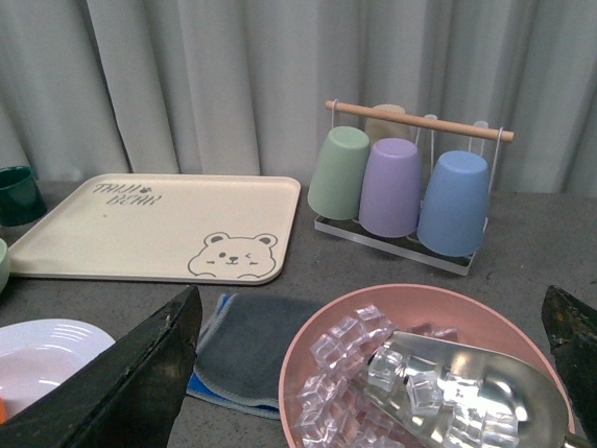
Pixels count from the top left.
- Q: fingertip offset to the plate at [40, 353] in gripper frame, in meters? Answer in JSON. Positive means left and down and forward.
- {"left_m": 0.296, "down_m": 0.266, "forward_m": 0.202}
